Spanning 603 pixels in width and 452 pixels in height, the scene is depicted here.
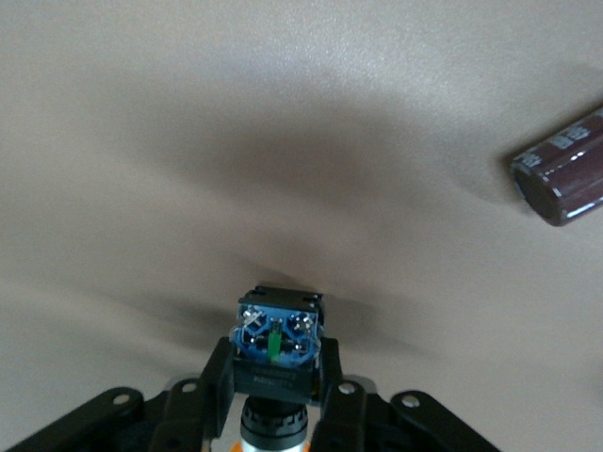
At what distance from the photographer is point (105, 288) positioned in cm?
18.1

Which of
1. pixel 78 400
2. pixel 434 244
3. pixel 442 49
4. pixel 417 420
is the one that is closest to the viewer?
pixel 417 420

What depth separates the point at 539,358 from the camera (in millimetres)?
173

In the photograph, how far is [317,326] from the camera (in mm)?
150

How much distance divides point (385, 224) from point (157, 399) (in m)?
0.109

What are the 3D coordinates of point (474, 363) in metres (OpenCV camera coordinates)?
(0.083, 0.067, 0.177)

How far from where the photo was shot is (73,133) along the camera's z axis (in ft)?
0.514

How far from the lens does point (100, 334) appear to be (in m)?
0.191

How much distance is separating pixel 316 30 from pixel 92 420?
0.147 metres

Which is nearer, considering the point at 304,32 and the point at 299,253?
the point at 304,32

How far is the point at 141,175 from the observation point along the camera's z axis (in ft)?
0.526

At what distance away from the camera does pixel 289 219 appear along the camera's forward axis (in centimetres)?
16.1

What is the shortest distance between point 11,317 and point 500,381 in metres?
0.255

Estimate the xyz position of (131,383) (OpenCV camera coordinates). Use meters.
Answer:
(-0.095, 0.086, 0.200)

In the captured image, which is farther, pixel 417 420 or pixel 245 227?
pixel 245 227

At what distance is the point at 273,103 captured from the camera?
14.6 centimetres

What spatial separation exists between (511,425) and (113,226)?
0.223 metres

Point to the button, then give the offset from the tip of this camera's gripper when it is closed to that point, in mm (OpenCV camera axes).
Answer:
(275, 340), offset (-1, -14, -16)
